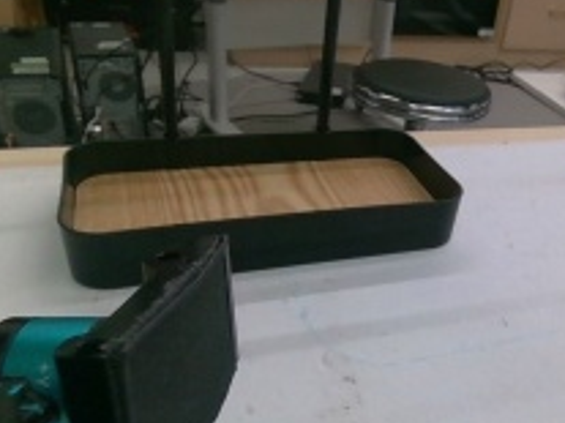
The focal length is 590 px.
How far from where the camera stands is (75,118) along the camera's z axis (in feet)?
4.881

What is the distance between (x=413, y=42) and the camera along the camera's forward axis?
295.6cm

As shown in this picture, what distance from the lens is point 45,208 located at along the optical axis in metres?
0.346

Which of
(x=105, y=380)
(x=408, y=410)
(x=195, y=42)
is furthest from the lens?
(x=195, y=42)

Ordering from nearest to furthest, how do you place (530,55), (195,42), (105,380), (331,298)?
(105,380) → (331,298) → (195,42) → (530,55)

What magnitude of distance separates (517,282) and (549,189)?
0.406ft

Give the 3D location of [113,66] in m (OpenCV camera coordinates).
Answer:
(-0.416, -0.365, 1.618)

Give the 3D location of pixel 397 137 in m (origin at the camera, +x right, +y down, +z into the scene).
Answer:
(0.075, -0.048, 0.382)

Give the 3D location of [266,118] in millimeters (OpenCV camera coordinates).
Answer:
(-48, -336, 2221)

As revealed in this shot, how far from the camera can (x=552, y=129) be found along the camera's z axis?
522 mm

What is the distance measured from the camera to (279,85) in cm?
256.1

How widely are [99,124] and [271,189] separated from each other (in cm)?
130.4

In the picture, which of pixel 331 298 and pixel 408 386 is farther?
pixel 331 298

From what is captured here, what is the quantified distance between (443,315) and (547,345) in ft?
0.157

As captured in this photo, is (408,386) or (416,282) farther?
(416,282)

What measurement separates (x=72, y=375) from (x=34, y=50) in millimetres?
1608

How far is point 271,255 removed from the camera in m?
0.291

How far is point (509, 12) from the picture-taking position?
9.506ft

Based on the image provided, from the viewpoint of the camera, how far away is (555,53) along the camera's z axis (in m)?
3.025

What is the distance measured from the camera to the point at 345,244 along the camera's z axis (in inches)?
11.71

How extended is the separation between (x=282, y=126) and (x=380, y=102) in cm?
96.6

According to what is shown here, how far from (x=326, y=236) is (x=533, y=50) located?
10.301 feet

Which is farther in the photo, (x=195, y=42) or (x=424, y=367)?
(x=195, y=42)
